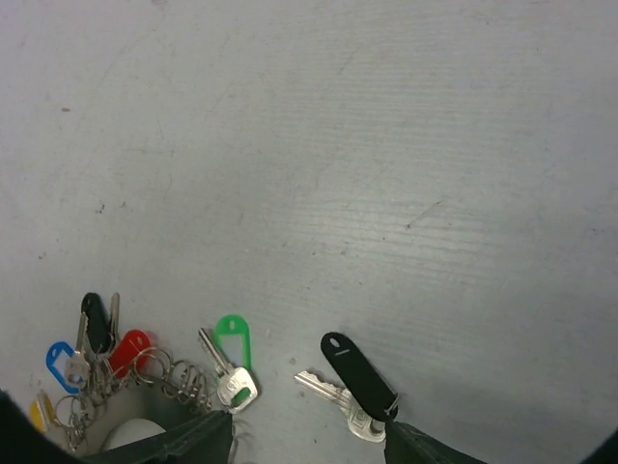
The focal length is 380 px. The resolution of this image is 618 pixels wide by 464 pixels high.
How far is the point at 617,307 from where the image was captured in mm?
140

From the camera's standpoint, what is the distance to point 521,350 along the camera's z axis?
15.3 centimetres

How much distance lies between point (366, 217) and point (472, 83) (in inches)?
3.00

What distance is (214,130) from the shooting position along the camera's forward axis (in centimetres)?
23.2

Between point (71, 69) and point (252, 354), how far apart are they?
0.27m

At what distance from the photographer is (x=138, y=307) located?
0.25 m

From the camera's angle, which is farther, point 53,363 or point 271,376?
point 53,363

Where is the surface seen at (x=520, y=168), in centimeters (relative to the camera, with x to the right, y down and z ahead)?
(8.9, -2.6, 15.7)

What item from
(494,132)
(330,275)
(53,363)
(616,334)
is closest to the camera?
(616,334)

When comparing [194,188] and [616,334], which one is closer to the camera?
[616,334]

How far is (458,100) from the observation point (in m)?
0.17

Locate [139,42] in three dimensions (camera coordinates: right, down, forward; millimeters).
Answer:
(-119, -134, 268)

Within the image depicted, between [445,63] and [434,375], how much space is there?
14.1cm

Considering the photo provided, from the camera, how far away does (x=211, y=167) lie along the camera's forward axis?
0.23 meters

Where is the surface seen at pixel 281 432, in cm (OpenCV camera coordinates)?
(-1.4, 10.7, 20.0)

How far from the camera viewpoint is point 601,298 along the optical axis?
0.468 feet

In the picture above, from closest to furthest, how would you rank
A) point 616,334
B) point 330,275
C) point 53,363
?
point 616,334, point 330,275, point 53,363

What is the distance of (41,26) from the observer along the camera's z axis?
1.074ft

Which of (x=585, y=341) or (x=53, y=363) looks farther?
(x=53, y=363)

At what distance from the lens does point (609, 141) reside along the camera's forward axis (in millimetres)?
144

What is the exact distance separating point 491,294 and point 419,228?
0.04 m

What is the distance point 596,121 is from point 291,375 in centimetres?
17.8

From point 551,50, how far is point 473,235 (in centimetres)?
8.2
